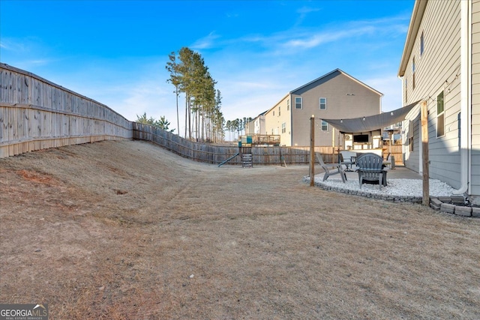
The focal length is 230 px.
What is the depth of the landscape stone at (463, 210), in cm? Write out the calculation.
Edge pixels: (454, 209), (471, 211)
True size ≈ 31.4 cm
Size in pixels = √((471 − 454)² + (211 − 209)²) = 17 px
Distance from the camera = focal length × true size ÷ size in pixels = 230 × 31.4 ÷ 17 = 424.8 cm
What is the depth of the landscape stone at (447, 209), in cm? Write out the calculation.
Edge pixels: (440, 207), (454, 209)
True size ≈ 28.5 cm
Size in pixels = √((454 − 440)² + (209 − 207)²) = 14 px
Distance from the camera = focal length × true size ÷ size in pixels = 230 × 28.5 ÷ 14 = 468.2 cm
